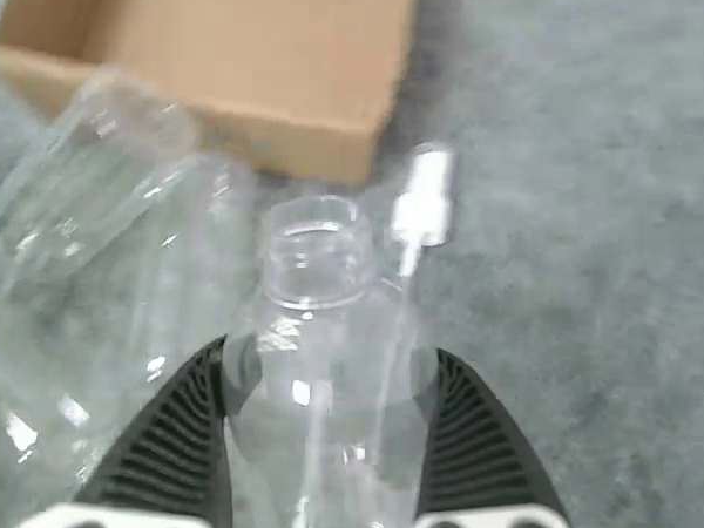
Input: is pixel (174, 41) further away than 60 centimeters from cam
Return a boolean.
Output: false
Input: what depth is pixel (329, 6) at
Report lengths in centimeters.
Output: 29.8 centimeters
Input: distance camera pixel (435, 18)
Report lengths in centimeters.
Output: 27.8 centimeters
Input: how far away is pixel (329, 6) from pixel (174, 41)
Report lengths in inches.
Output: 3.4 inches
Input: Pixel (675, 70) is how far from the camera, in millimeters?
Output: 268 millimeters
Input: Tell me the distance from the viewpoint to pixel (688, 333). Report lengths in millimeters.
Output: 229 millimeters
